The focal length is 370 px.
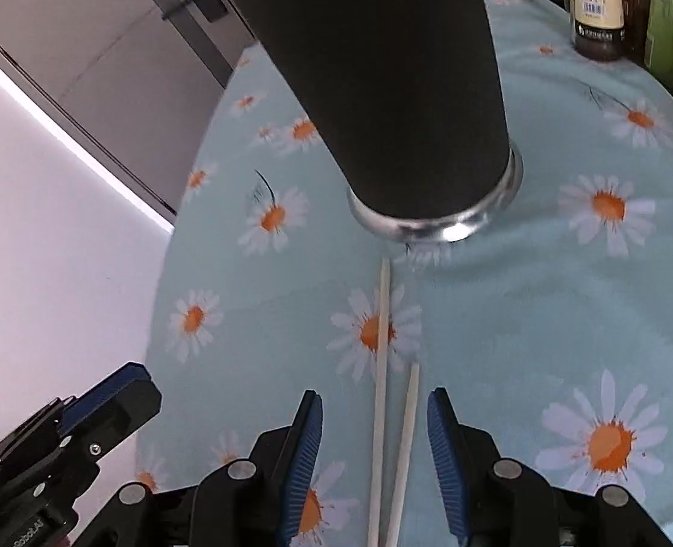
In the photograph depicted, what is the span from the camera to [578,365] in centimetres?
14.2

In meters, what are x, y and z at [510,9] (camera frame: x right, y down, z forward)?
(0.199, -0.333, 0.331)

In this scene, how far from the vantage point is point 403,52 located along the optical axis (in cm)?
12.3

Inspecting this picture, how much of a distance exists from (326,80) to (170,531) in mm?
161

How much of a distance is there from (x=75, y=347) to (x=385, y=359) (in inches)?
55.23

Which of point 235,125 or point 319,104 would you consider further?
point 235,125

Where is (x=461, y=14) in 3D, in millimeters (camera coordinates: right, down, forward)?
(46, -106, 115)

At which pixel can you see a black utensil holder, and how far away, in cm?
(393, 78), 13.3 cm

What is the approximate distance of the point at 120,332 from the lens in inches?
52.95

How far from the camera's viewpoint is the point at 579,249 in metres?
0.168

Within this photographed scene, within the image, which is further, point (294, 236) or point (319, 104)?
point (294, 236)

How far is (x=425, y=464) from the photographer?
0.152 m

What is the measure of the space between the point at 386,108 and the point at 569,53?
0.259 m

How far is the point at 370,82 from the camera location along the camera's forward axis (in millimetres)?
136

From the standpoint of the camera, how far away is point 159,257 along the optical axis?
1650 millimetres

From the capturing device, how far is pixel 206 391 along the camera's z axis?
9.01 inches

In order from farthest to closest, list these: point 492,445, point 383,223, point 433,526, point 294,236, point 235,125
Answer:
point 235,125 > point 294,236 > point 383,223 > point 433,526 > point 492,445

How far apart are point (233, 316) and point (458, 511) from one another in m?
0.210
